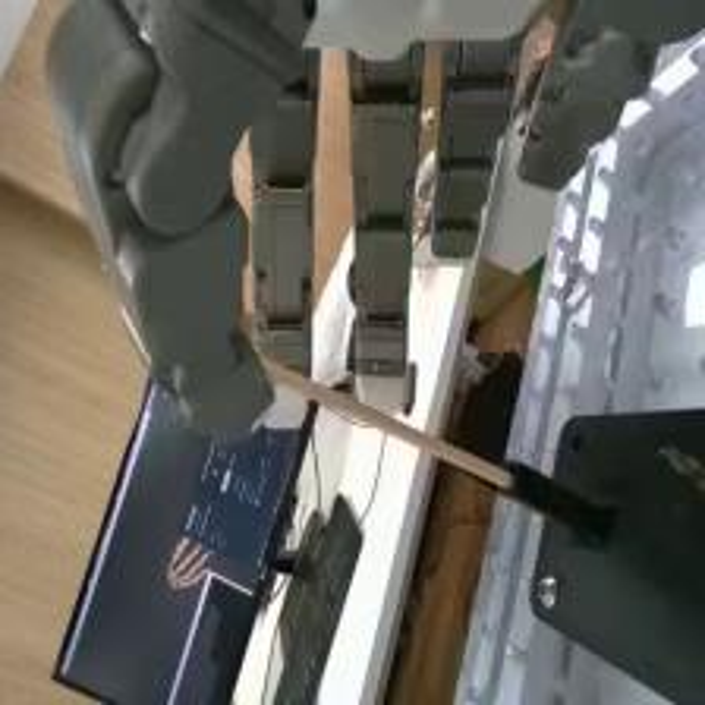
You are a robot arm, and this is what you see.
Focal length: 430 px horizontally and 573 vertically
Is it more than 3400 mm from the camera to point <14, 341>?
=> no
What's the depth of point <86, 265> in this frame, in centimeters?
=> around 241.4 cm
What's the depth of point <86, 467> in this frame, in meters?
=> around 2.336 m
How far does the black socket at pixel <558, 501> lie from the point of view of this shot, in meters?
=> around 0.168 m
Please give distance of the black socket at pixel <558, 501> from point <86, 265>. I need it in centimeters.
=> around 279.0 cm
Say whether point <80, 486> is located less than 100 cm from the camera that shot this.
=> no
